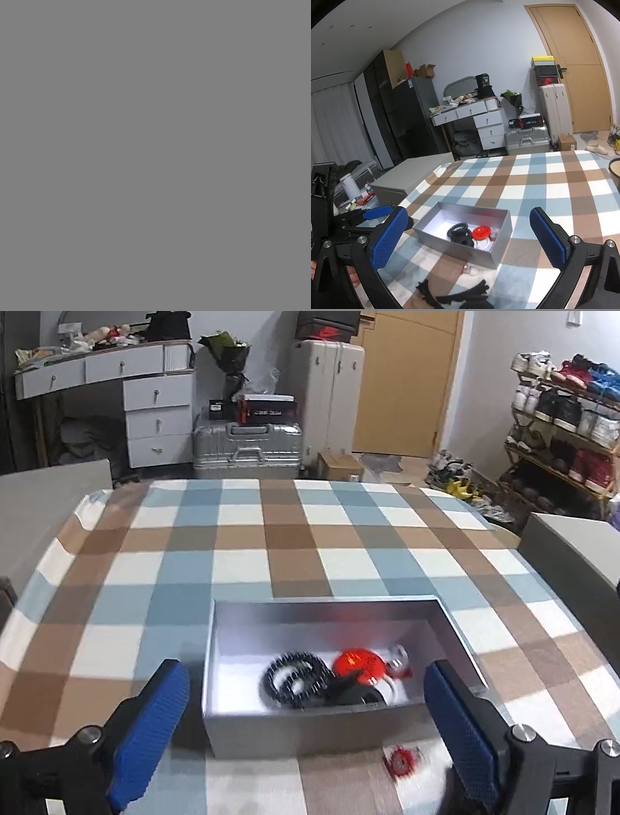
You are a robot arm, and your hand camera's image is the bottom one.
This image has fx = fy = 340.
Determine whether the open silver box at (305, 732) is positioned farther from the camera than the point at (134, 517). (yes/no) no
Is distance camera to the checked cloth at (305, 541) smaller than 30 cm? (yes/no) no
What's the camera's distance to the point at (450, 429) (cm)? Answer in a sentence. The point at (450, 429) appears at a camera distance of 228.7 cm.
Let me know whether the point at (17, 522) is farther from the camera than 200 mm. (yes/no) yes
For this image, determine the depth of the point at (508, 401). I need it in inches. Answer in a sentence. From the lens, the point at (508, 401) is about 66.7 in away.
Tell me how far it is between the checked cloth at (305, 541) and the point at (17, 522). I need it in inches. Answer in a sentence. The real-world distance between the checked cloth at (305, 541) and the point at (17, 522) is approximately 15.9 in.
